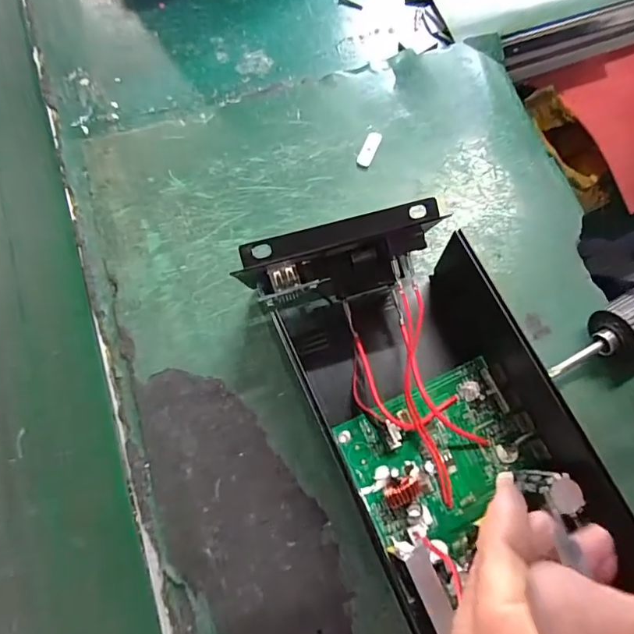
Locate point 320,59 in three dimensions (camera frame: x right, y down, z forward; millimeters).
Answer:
(3, -182, 328)

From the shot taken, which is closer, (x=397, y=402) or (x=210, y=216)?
(x=397, y=402)

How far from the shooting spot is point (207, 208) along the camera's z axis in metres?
0.302

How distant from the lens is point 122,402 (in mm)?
276

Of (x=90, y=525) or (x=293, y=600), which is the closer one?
(x=293, y=600)

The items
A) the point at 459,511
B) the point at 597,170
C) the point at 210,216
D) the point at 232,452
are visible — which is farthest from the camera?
the point at 597,170

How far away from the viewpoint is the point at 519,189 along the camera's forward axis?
0.292 meters

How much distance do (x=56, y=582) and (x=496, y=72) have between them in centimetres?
40.3

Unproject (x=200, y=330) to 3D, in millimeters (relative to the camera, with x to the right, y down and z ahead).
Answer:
(-67, 7, 281)

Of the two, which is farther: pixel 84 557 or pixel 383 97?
pixel 383 97

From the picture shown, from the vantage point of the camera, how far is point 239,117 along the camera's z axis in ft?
1.049

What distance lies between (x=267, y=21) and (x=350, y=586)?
1.199 feet

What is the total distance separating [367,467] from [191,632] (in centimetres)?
11.4

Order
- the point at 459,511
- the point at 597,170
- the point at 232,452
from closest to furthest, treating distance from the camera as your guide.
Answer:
the point at 459,511
the point at 232,452
the point at 597,170

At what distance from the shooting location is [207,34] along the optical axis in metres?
0.338

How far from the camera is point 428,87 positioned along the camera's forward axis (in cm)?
31.2

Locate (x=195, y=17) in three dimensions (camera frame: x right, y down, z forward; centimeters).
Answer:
(-8.8, -21.8, 34.3)

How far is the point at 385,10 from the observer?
33.8 cm

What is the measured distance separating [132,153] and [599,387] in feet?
1.046

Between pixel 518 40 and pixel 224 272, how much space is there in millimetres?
265

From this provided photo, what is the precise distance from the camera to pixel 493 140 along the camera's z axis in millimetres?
299

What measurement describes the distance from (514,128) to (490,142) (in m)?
0.022

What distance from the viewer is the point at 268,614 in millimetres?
242
